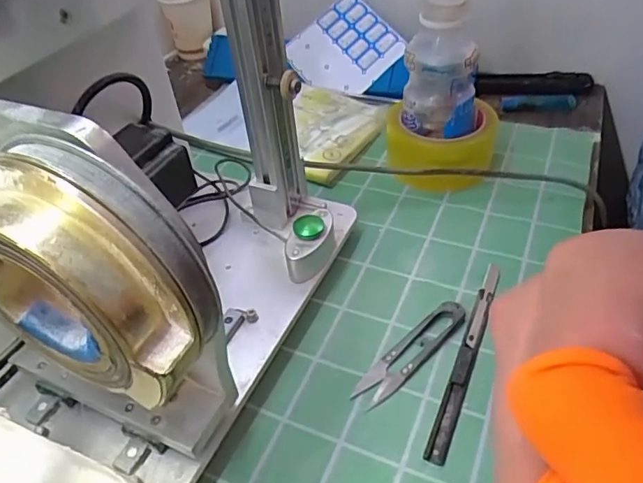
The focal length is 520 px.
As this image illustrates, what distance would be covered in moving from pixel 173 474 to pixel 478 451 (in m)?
0.173

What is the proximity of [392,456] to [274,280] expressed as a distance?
14.8 centimetres

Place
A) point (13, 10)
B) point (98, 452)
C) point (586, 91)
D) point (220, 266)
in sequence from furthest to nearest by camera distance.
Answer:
point (586, 91) → point (220, 266) → point (98, 452) → point (13, 10)

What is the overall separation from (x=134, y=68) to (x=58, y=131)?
0.686ft

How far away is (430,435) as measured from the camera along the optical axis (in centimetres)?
31.8

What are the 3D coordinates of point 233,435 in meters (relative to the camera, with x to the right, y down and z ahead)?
(-0.055, 0.120, 0.328)

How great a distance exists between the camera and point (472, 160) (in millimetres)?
466

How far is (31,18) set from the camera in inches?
11.28

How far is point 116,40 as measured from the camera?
0.359 m

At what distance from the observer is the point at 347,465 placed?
30.8cm

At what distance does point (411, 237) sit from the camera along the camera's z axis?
0.443 m

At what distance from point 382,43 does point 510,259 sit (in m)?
0.325

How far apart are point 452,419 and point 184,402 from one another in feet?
0.525

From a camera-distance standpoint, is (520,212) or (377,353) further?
(520,212)

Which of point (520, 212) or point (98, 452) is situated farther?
point (520, 212)

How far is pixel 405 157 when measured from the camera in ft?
1.593

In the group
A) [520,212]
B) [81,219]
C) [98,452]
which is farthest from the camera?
[520,212]

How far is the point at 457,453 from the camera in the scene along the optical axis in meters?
0.309

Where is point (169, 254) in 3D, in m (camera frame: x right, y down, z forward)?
(-0.058, 0.005, 0.199)

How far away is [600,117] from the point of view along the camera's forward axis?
54.4cm

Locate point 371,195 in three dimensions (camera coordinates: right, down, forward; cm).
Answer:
(4.6, -4.3, 48.7)

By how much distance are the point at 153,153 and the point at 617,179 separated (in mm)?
570

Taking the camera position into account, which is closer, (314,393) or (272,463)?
(272,463)
